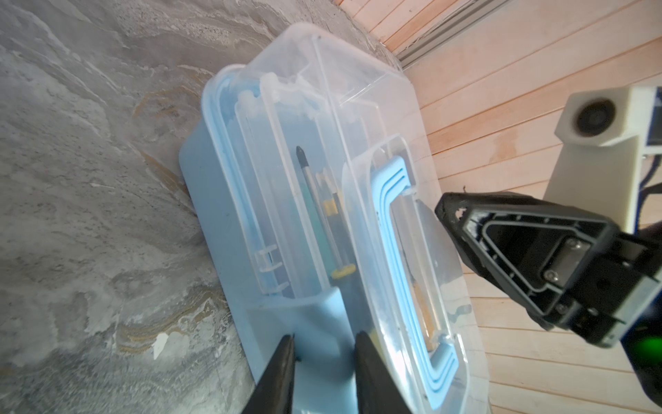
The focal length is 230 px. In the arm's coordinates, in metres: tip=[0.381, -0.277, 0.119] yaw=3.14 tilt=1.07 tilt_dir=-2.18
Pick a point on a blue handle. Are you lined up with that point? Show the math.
Blue handle: pixel (438, 365)
Where the gripper would land if lowered straight down: (322, 348)
Gap right in the picture ≈ 0.078 m
Gap up in the picture ≈ -0.016 m
Picture right, in the arm's axes = (cos(yaw), sin(yaw)) = (cos(3.14), sin(3.14)) = (-1.000, 0.002)
Picture up, in the arm's axes = (-sin(yaw), cos(yaw)) = (-0.002, -1.000)
Move = gap right · picture right + gap up · picture up = 0.078 · (-1.000, 0.002) + (-0.016) · (-0.002, -1.000) = (-0.078, 0.016) m
New position = tip + move = (0.381, -0.277) + (-0.078, 0.016) = (0.303, -0.261) m
Length of the move = √((-0.078)² + 0.016²) = 0.080 m
Lined up (within 0.02 m)? 0.080 ≥ 0.02, so no
